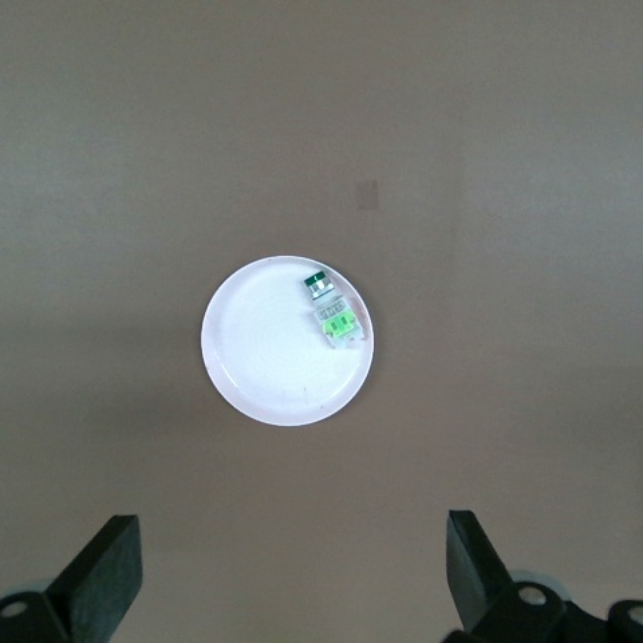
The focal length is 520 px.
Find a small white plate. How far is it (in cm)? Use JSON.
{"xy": [273, 365], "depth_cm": 57.6}
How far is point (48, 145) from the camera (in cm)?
55.2
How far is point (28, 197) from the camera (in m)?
0.560
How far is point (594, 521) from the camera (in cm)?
59.2
